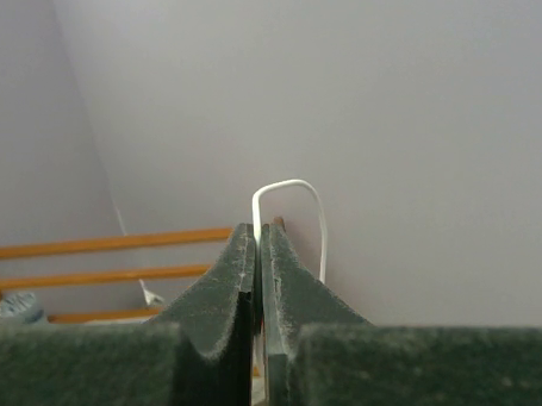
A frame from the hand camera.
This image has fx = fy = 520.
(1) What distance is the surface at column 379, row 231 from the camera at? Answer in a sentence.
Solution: Relative to the camera, the surface at column 379, row 231 sits at a depth of 0.67 m.
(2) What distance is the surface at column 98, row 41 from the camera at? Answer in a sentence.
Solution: Relative to the camera, the surface at column 98, row 41 sits at a depth of 0.79 m.
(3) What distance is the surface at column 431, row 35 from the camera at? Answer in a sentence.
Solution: Relative to the camera, the surface at column 431, row 35 sits at a depth of 0.51 m.
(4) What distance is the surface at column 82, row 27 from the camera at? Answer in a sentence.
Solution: Relative to the camera, the surface at column 82, row 27 sits at a depth of 0.79 m.
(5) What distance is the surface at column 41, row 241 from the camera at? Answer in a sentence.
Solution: Relative to the camera, the surface at column 41, row 241 sits at a depth of 0.88 m.
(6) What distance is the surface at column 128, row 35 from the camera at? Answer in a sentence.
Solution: Relative to the camera, the surface at column 128, row 35 sits at a depth of 0.74 m.
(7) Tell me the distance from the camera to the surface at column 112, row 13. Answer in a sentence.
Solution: The surface at column 112, row 13 lies at roughly 0.74 m from the camera.
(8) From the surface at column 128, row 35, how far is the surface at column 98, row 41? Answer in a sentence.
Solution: A straight line from the surface at column 128, row 35 to the surface at column 98, row 41 would be 0.08 m long.
